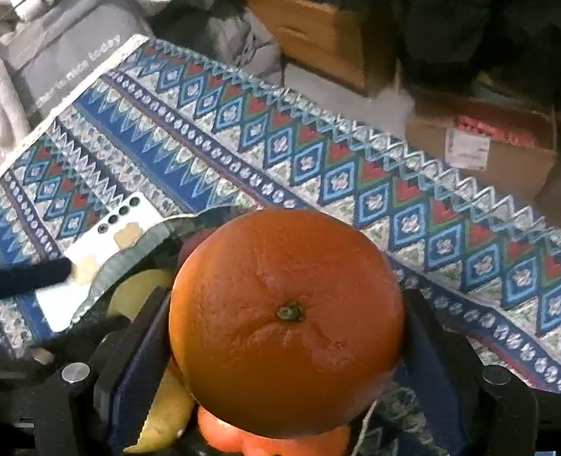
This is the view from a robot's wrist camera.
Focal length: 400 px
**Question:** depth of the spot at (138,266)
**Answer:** I'd estimate 13.9 in.

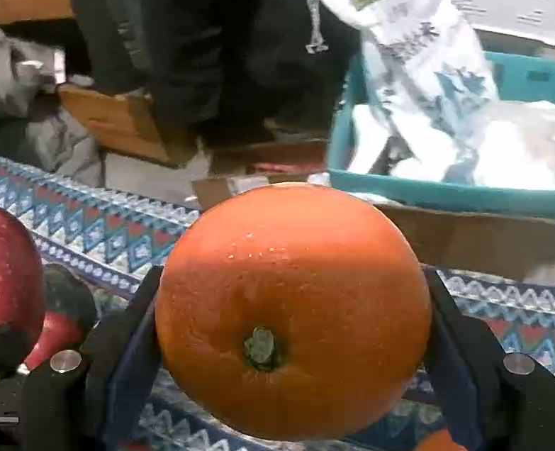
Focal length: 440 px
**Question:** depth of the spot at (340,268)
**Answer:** I'd estimate 3.2 in.

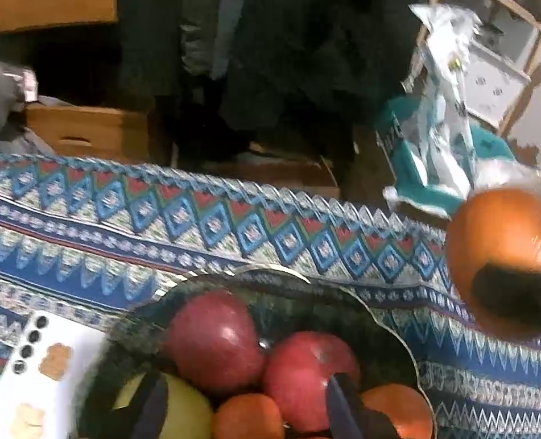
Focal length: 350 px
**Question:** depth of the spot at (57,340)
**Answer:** I'd estimate 9.0 in.

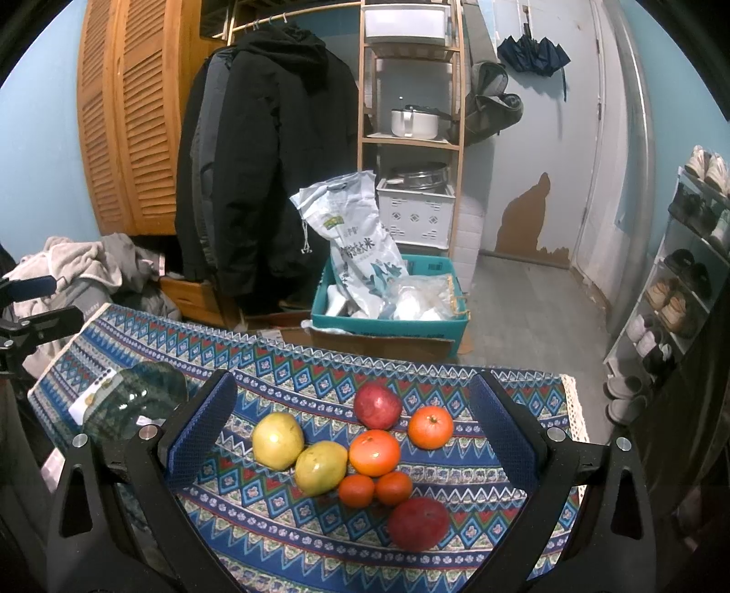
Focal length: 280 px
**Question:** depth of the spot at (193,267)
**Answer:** I'd estimate 29.9 in.

